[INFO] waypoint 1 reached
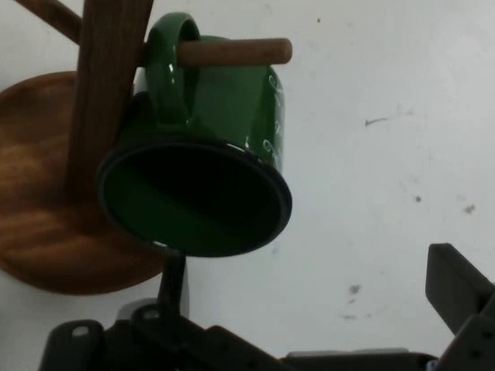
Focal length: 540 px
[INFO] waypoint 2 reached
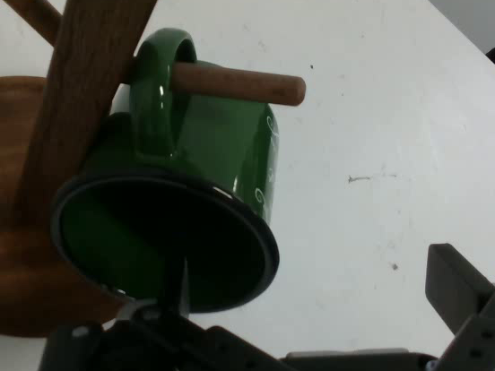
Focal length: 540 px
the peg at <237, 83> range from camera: 178 mm
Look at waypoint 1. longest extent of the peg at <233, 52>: 46 mm
